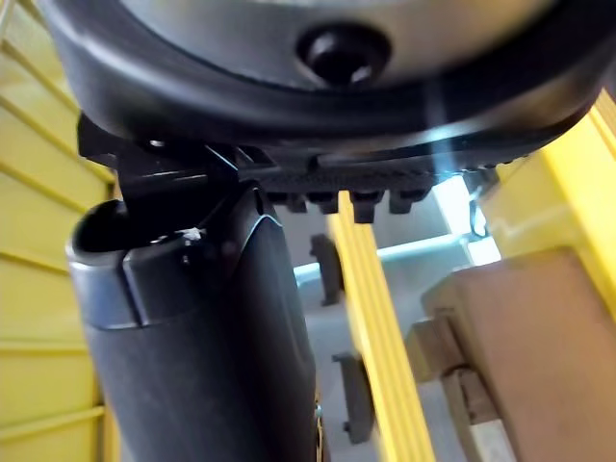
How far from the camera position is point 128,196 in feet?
0.216

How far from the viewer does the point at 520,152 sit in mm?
66

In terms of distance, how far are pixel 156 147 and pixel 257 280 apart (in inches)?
1.43

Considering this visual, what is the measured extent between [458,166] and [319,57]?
4.5cm

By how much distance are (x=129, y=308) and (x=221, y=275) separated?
0.017 meters

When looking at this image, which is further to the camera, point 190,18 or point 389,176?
point 389,176

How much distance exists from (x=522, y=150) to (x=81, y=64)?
0.089 m

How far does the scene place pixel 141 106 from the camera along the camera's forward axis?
0.053 meters

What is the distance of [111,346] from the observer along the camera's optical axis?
0.055 metres

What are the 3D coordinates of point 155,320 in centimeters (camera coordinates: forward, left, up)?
(5.3, 2.9, -1.6)

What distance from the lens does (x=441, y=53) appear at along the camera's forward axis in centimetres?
4.9

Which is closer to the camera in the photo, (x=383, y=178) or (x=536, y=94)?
(x=536, y=94)

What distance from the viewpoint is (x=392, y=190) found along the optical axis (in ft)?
0.297

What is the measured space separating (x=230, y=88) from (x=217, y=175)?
2.0 cm

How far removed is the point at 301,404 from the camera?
8.2cm

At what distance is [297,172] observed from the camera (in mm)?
80

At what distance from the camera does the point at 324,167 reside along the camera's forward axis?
7.7 cm

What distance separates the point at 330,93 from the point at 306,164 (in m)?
0.023

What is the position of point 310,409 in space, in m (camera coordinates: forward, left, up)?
(0.087, 0.001, -0.052)

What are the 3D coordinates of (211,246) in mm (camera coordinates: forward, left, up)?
(54, 19, -2)
